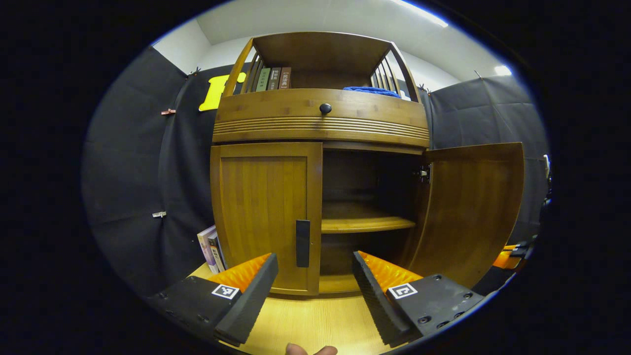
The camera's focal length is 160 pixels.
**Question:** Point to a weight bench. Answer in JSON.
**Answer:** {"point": null}

**Question:** Give me the range from the camera to the shelf located at column 367, row 224. In cm, please. Answer in JSON.
**Answer:** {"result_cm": 37.6}

**Question:** Can you tell if the shoe cabinet located at column 321, row 162 is more than 20 cm away from the camera? Answer in JSON.
**Answer:** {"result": true}

